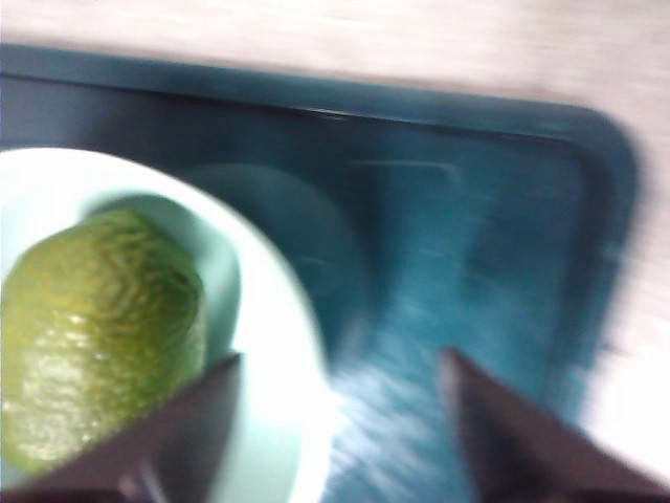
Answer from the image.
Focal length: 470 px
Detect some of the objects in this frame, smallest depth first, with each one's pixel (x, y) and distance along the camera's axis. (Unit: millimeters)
1. dark teal tray: [414, 223], 147 mm
2. white bowl: [278, 450], 157 mm

